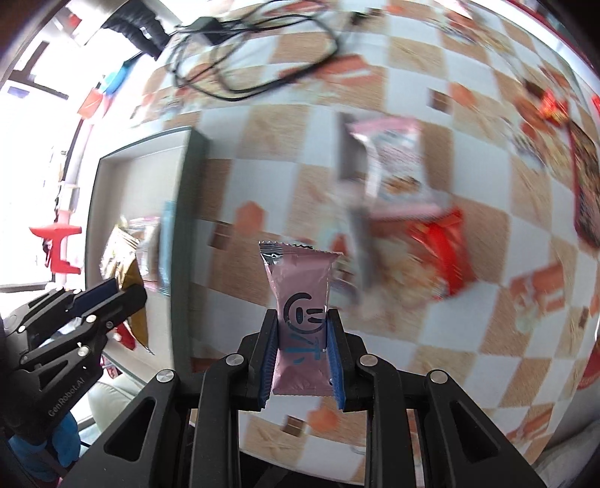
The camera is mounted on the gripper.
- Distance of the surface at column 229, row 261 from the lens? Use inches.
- 7.6in.
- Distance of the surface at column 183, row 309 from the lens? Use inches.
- 7.7in.
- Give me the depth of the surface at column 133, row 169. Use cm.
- 23.3cm.
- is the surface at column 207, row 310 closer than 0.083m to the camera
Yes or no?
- No.
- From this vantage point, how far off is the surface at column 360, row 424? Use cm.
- 16.4cm.
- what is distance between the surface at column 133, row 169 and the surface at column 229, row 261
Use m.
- 0.204m.
